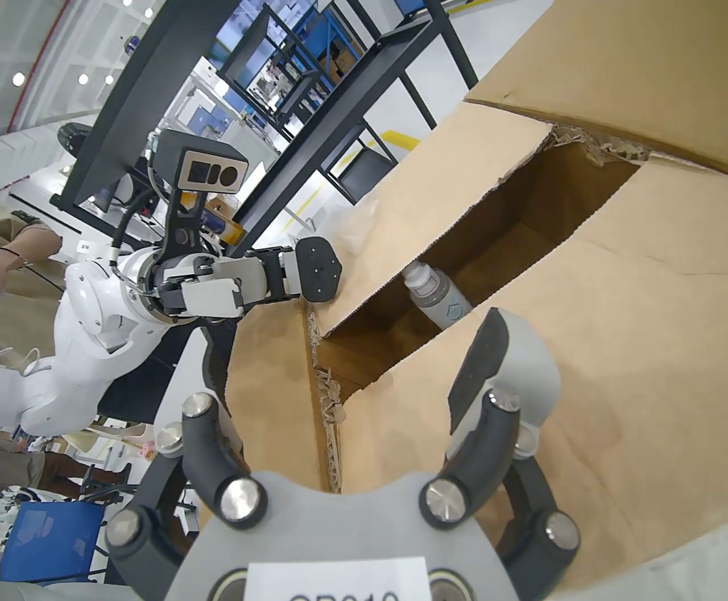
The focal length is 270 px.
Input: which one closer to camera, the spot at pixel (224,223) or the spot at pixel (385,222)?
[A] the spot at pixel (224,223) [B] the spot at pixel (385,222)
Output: B
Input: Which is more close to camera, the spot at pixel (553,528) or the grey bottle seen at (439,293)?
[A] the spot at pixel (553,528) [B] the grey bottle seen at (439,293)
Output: A
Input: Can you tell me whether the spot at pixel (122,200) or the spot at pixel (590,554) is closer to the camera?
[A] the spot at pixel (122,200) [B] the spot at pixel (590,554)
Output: B
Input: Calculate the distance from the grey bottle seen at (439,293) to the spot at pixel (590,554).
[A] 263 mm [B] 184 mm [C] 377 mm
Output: B
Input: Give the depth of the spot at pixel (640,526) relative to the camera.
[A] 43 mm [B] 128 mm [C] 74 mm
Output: C
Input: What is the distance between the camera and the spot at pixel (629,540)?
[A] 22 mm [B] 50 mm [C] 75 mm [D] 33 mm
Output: C
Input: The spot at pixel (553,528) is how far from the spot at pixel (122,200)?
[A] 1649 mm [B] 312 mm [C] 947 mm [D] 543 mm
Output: A
